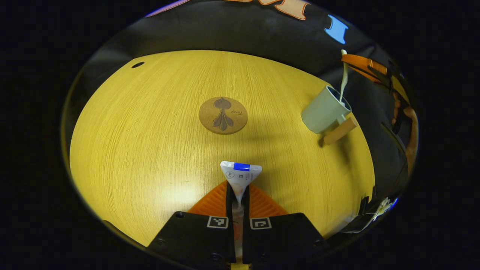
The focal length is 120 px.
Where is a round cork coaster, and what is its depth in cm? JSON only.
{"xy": [222, 113], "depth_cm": 20.1}
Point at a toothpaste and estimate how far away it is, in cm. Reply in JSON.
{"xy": [240, 173], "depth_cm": 12.1}
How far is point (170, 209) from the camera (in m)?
0.11
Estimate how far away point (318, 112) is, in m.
0.20
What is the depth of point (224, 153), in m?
0.17
